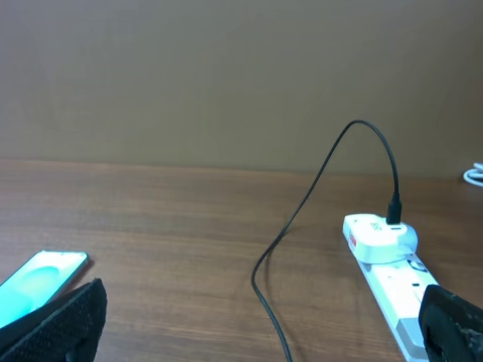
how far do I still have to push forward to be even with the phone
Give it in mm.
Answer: 216 mm
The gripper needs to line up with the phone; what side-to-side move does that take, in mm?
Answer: left by 247 mm
